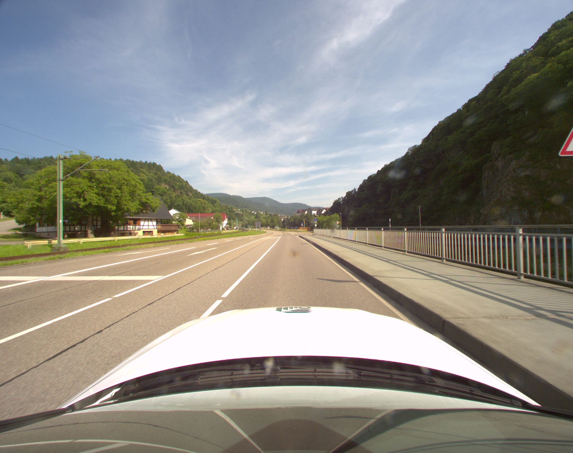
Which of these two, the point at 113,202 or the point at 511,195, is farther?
the point at 511,195

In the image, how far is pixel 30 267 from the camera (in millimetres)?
8543

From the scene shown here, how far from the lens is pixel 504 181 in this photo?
5923cm

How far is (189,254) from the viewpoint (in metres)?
12.4

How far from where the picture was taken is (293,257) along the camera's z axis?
426 inches

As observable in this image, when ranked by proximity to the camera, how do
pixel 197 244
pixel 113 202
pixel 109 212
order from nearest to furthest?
pixel 197 244 → pixel 113 202 → pixel 109 212

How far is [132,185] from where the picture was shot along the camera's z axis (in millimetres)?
32220

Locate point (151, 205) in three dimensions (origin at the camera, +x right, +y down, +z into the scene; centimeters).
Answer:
(-2330, -330, 3604)

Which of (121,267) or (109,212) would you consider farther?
(109,212)

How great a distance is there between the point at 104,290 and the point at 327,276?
5902 mm

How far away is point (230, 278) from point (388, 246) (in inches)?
338

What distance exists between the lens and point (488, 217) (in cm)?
5559

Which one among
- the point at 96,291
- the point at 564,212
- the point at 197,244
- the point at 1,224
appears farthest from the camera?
the point at 1,224

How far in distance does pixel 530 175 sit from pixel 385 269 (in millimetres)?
72936

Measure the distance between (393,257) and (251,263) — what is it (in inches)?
225

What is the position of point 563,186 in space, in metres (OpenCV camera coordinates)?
(58.74, -8.18, 46.10)

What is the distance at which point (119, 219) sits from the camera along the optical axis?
3491cm

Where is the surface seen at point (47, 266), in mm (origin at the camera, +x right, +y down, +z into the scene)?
(-10019, 1674, 8838)

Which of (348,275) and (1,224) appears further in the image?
(1,224)

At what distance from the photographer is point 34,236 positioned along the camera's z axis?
36.4 m

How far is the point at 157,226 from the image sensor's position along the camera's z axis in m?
46.6

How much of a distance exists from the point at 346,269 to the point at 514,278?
408cm

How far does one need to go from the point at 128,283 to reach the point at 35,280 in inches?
126
